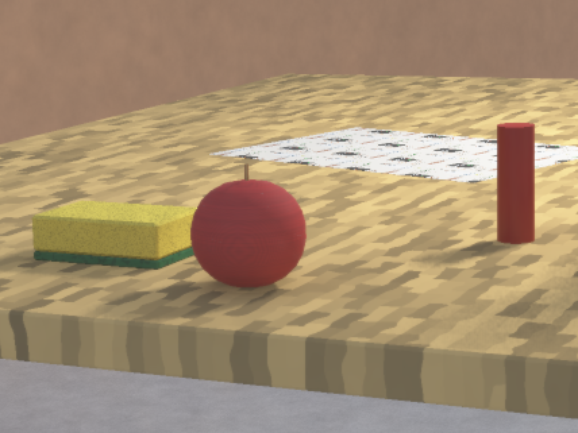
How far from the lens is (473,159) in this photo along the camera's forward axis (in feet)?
5.147

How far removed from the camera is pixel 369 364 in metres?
0.953

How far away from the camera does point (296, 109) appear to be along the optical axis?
1.955 m

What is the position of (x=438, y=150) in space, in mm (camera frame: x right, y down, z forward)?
(134, -59, 1629)

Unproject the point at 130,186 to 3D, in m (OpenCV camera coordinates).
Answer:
(-0.130, -0.024, 1.476)

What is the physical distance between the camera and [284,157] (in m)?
1.614

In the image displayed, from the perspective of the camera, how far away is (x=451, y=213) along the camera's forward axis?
1.318 metres

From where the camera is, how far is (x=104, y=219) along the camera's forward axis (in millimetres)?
1163

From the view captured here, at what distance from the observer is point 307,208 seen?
1.355 meters

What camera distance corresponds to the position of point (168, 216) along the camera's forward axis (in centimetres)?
116.7

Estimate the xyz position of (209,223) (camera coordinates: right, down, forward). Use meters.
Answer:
(-0.047, 0.004, 1.065)

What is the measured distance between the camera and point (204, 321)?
1008mm
